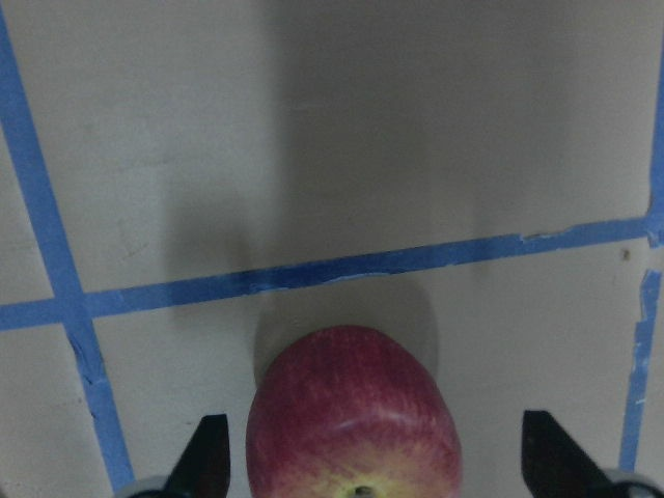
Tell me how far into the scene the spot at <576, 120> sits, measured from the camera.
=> Approximately 186 mm
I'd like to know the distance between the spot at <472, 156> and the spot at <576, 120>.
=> Approximately 43 mm
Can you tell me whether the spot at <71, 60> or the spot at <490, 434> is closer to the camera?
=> The spot at <71, 60>
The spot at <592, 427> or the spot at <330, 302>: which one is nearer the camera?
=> The spot at <330, 302>
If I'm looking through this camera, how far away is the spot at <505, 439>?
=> Approximately 229 mm
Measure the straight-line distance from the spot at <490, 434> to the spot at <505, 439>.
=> Approximately 9 mm
